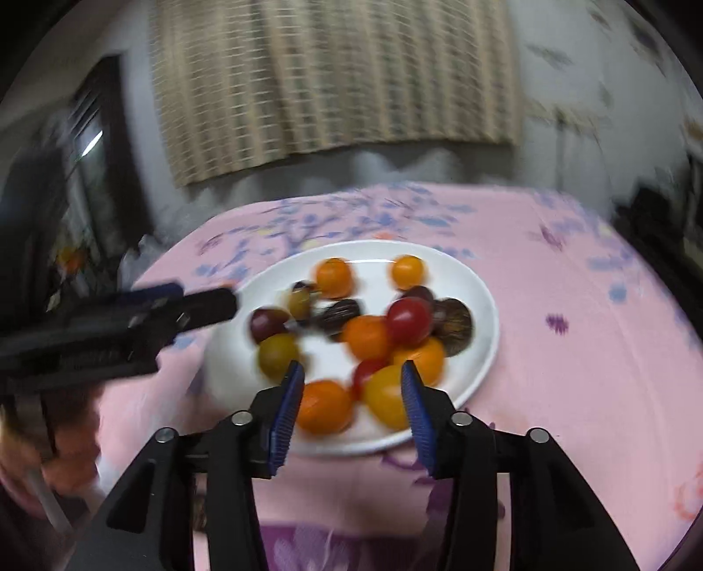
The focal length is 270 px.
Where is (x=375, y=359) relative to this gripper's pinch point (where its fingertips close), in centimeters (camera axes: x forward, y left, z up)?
(5.2, -1.4, -0.5)

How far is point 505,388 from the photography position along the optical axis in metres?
0.170

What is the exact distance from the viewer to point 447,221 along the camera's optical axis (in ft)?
1.325

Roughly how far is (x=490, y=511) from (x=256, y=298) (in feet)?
0.935

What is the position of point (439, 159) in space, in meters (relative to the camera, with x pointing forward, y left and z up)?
(0.843, -0.309, 0.501)

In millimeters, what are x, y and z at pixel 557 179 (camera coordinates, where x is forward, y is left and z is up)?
(746, -787, 462)

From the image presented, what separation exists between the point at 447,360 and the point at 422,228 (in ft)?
0.818

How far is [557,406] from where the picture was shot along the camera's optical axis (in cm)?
14.4

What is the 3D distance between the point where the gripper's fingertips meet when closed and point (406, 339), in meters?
0.050

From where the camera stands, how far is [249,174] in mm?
1003

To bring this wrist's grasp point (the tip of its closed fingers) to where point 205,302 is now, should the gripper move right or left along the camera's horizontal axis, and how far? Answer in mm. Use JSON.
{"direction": "left", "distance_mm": 72}

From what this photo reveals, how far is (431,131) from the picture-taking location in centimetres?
75.9

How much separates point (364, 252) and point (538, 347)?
0.218 metres

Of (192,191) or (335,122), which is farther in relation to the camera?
(192,191)

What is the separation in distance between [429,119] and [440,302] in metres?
0.831

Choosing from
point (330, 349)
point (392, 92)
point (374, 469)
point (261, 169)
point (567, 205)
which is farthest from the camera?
point (261, 169)

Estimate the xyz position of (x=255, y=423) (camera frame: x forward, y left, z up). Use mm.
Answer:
(75, 31, -39)

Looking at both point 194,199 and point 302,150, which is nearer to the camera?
point 302,150

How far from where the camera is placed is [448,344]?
189mm

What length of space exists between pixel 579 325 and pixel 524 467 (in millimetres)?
217

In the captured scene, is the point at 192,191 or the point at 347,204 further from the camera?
the point at 192,191

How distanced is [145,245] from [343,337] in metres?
1.200

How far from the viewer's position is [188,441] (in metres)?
0.067

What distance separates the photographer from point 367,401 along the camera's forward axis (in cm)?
14.7

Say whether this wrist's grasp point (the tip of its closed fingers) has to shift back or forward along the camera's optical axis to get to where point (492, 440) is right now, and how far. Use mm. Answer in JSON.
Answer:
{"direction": "back", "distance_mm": 66}

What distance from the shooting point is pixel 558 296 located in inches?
9.05

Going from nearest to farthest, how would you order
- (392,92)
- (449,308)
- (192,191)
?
(449,308), (392,92), (192,191)
